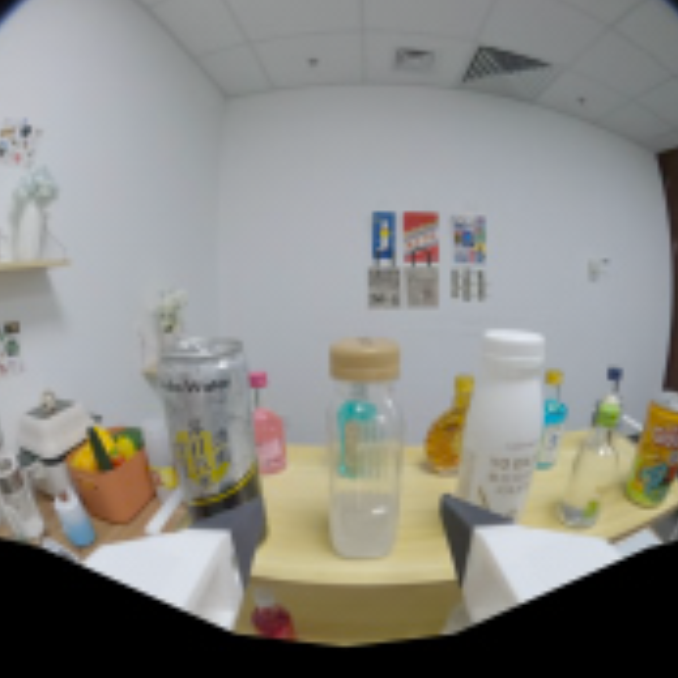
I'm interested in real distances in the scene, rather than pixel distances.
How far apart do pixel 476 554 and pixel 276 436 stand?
0.804 feet

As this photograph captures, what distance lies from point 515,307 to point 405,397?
89.3 cm

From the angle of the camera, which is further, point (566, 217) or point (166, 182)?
point (566, 217)

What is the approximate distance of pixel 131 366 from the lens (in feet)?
3.903

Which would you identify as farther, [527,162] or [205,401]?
[527,162]

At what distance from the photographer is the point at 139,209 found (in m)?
1.173

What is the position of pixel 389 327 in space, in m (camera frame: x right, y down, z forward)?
(0.299, -0.069, 2.004)

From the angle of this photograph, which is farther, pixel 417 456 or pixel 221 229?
pixel 221 229

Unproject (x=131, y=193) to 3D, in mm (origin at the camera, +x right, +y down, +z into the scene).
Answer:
(-841, -585, 1104)

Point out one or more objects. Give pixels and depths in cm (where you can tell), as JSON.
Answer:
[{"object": "orange cup", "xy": [111, 480], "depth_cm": 55.1}, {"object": "pale wooden table", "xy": [303, 531], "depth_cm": 22.6}, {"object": "white bottle", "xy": [503, 417], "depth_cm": 17.6}, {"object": "yellow can", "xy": [660, 448]}, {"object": "amber bottle", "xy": [448, 429], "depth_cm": 29.1}, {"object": "pink bottle", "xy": [268, 429], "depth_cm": 30.4}]

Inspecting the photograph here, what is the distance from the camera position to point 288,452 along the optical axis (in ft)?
1.164

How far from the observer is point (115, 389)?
1080 mm

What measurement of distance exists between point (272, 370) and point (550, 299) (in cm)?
184.0

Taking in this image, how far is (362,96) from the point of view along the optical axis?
1774 mm

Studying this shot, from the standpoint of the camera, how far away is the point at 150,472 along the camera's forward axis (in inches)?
27.24

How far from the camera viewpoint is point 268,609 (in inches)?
9.17

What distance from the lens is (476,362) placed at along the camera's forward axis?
1996 millimetres

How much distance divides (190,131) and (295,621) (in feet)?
6.598
